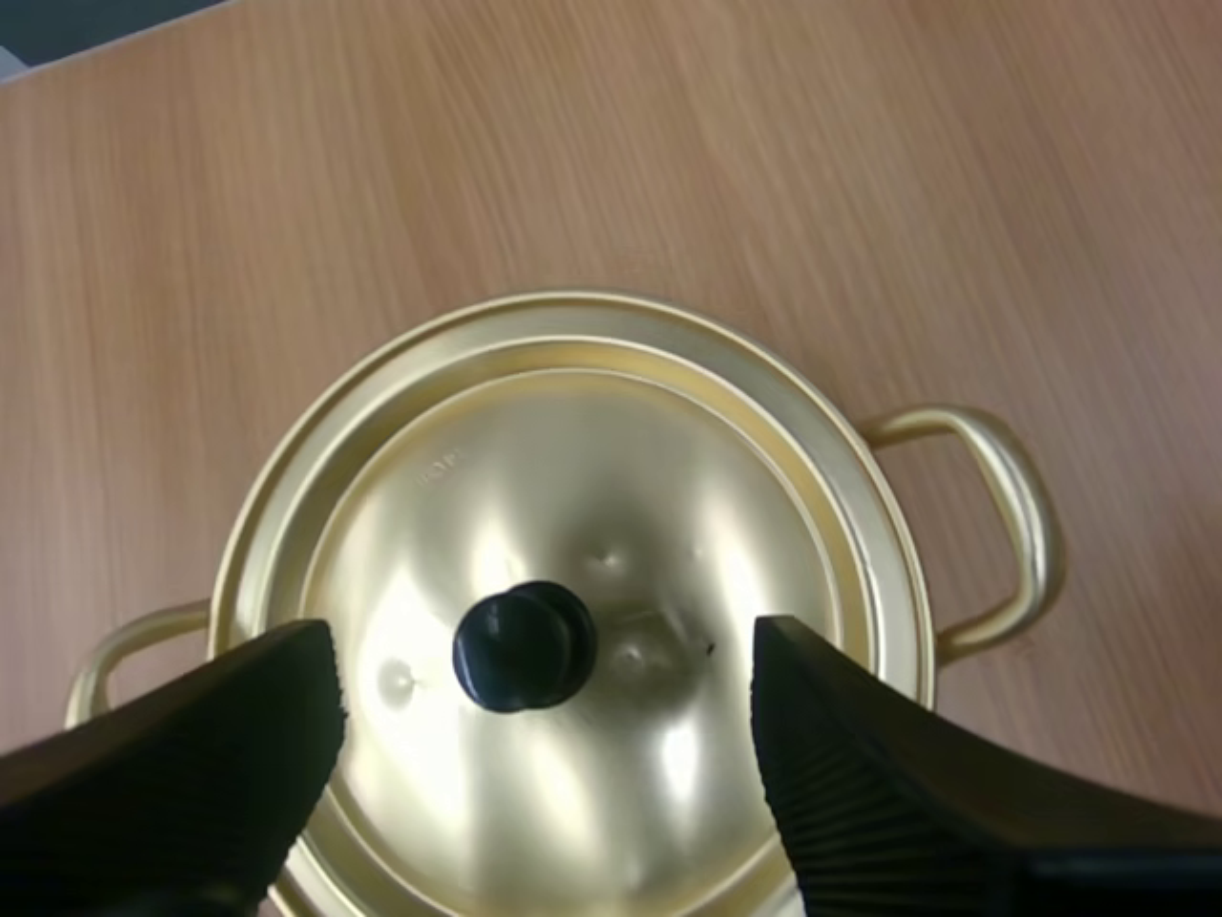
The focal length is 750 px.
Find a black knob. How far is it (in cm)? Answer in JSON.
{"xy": [526, 648], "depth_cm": 14.3}
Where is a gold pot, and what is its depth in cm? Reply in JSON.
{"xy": [1033, 528], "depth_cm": 14.3}
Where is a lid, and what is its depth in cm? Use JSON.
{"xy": [631, 480], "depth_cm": 18.0}
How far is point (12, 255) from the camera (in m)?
0.305
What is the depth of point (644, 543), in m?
0.178
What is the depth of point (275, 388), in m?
0.276
